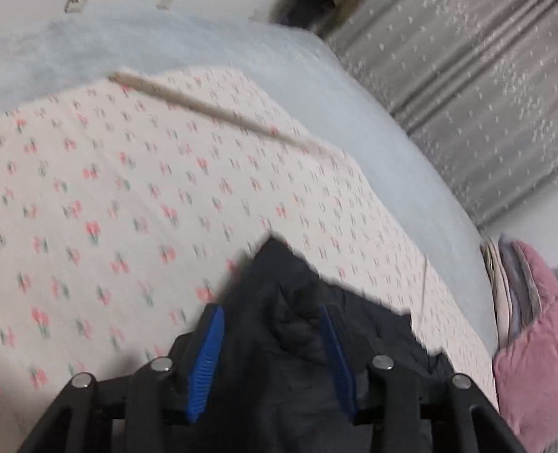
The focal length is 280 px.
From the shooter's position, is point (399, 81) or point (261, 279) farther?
point (399, 81)

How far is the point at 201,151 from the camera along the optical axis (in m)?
0.304

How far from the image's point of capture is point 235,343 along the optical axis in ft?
0.654

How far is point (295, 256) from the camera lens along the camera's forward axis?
27.5 centimetres

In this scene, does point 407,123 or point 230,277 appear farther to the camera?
point 407,123

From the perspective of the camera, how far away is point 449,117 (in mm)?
1749

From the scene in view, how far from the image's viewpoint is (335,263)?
0.340 m

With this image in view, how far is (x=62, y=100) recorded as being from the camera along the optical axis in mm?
217

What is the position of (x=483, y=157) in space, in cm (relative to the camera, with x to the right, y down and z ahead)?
(165.1, -59.2, 175.9)

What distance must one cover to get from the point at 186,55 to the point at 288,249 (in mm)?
392

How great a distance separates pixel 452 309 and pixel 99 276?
64.9cm

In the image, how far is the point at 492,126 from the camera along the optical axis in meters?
1.605

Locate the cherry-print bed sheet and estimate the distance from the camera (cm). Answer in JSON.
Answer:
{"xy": [58, 229], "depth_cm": 16.5}

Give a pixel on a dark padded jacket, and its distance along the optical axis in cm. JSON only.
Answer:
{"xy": [283, 409], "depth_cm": 17.2}

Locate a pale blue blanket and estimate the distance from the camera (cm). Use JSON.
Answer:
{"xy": [373, 139], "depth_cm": 75.7}

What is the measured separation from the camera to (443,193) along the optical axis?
1067 millimetres

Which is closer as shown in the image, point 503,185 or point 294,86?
point 294,86

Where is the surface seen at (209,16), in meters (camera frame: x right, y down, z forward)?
(-0.184, -0.581, 0.583)

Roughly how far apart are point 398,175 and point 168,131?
2.087 feet

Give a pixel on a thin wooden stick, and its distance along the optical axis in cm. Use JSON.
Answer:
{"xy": [216, 110], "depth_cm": 34.4}

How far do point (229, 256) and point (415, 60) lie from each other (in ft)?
7.163
